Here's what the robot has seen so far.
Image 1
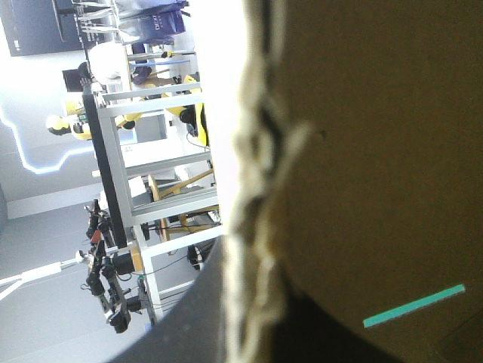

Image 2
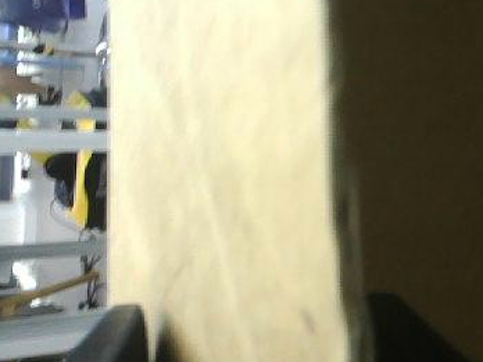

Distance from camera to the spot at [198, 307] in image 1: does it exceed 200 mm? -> no
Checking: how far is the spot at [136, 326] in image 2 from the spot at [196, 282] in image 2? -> ~12 mm
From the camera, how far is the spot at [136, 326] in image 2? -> ~106 mm
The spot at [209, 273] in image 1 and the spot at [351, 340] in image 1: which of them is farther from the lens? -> the spot at [209, 273] in image 1
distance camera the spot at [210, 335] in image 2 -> ~101 mm
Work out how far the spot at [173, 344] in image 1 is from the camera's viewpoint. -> ~63 mm
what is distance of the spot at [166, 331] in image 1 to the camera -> ~68 mm
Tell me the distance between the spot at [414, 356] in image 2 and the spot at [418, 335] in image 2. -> ~6 mm
